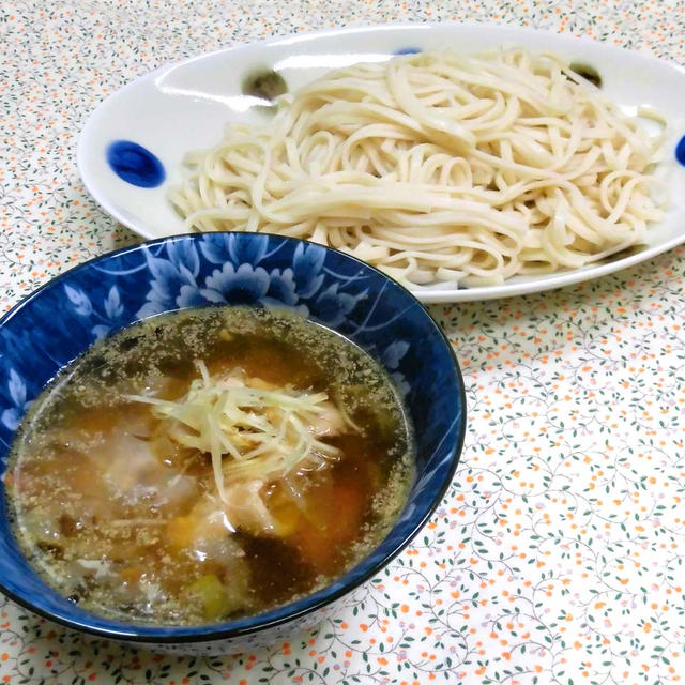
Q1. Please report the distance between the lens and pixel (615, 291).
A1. Approx. 44.1 cm

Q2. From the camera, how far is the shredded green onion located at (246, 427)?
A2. Approx. 32.5 cm

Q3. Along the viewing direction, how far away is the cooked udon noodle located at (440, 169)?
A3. Approx. 45.8 cm

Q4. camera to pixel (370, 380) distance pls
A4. Approx. 34.7 cm

